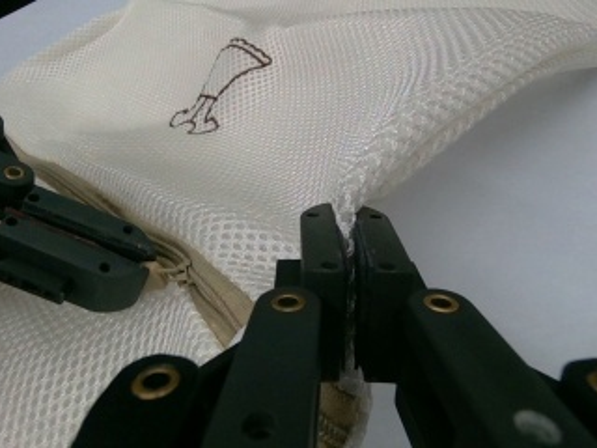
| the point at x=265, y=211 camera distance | 7.7 inches |
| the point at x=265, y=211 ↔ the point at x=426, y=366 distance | 5.6 inches |
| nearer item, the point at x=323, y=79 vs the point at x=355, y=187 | the point at x=355, y=187 |
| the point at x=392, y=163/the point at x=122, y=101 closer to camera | the point at x=392, y=163 |
